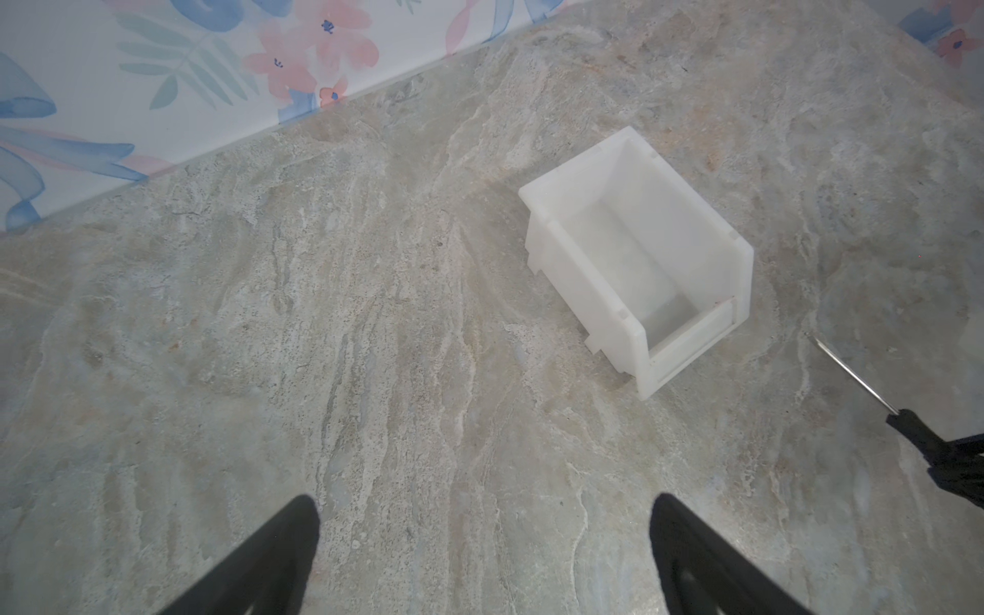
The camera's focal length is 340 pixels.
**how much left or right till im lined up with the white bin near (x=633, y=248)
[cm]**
Approximately 14.3 centimeters right.

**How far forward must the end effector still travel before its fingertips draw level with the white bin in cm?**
26.2 centimeters from the fingertips.

